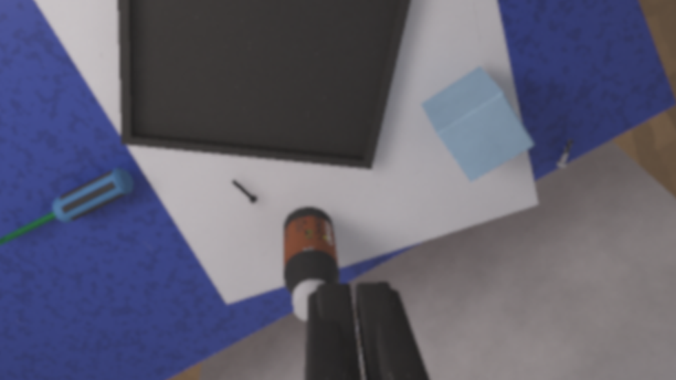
Prompt: How far apart, point to point, are the screwdriver at [81, 201] and the block at [477, 123]?
Response: 312 millimeters

Prompt: Using depth, how far is the point at [242, 274] from the bottle at [307, 254]?
Response: 116 millimeters

Prompt: Of the screwdriver at [81, 201] and the point at [649, 254], which has the smaller depth?
Response: the screwdriver at [81, 201]

Prompt: camera to the bottle at [307, 254] distance pls
Response: 428 millimeters

Prompt: Find the distance between the point at [134, 229] and the point at [525, 227].
Response: 521 millimeters

Prompt: Which is further off, the block at [477, 123] or the point at [327, 189]?
Response: the point at [327, 189]

